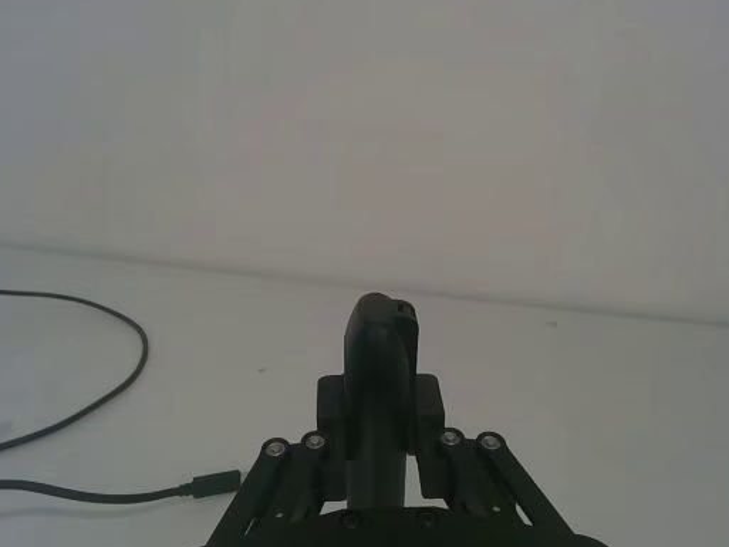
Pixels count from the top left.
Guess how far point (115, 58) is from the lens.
From where the picture was taken, point (115, 58) is about 52.8 cm away.
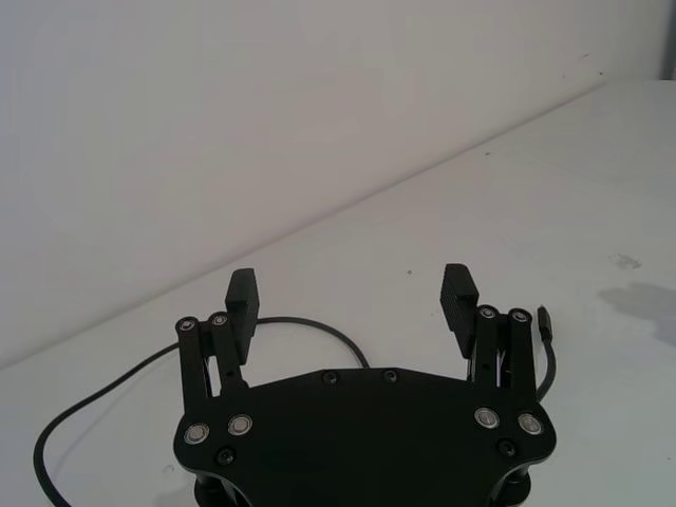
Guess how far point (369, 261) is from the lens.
From where the picture was taken, point (369, 261) is about 46.6 cm away.
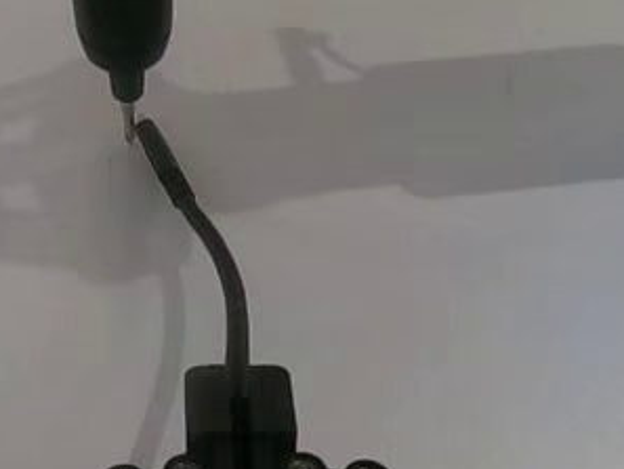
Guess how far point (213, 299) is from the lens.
From where the picture was taken, point (213, 299) is about 27.8 cm away.
